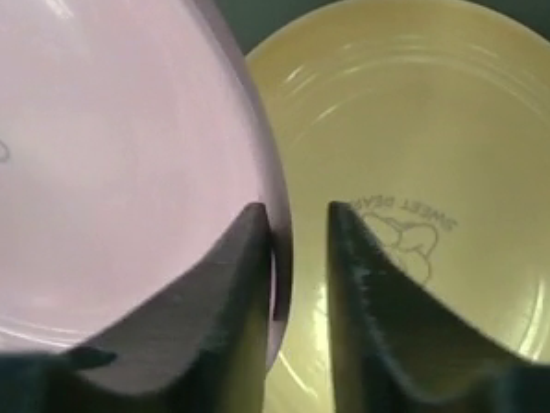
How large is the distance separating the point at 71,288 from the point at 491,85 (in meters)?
0.15

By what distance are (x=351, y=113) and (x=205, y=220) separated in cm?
14.3

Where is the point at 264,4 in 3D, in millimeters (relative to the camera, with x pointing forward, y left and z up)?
(322, 5, 92)

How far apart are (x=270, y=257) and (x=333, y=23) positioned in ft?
0.54

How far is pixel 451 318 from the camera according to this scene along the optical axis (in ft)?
0.30

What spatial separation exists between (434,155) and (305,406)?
0.369 ft

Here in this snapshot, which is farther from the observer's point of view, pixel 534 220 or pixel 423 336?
pixel 534 220

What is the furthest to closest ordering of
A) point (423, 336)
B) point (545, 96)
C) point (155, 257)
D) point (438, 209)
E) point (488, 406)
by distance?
point (438, 209), point (545, 96), point (155, 257), point (423, 336), point (488, 406)

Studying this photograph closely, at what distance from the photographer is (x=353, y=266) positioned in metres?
0.11

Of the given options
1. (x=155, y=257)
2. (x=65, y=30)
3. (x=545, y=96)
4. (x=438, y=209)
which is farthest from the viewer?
(x=438, y=209)

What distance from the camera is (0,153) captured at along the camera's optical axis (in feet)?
0.58

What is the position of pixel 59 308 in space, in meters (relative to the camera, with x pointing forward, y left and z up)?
(0.205, 0.058, -0.027)

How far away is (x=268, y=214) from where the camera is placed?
0.437ft

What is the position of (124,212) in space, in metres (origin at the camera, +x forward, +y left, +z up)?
(0.170, 0.034, -0.001)

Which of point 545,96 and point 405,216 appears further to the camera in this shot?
point 405,216

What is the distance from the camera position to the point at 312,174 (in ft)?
0.98

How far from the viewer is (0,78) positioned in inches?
6.34

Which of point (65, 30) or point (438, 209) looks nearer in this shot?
point (65, 30)

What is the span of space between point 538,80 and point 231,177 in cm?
13.5

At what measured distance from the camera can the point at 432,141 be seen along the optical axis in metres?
0.27

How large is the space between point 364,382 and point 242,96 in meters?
0.06

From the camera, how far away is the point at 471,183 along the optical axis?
259 mm

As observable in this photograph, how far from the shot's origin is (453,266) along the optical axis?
0.26m
